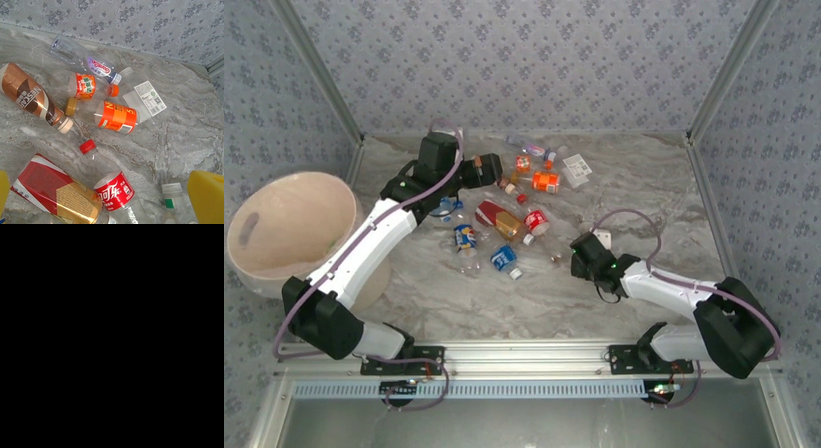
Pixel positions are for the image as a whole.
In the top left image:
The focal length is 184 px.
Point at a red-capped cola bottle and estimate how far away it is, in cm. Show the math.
Position in the image: (114, 189)
Edges: (98, 194), (125, 178)
Size in the image = √((125 − 98)² + (194 − 178)²) = 31 px
Physical size ≈ 5.6 cm
Distance from the camera = focal length × physical size / size in the image = 184 × 5.6 / 31 = 33.2 cm
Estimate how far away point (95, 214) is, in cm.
28.1
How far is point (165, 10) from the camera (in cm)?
48.1
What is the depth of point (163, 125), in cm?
50.5
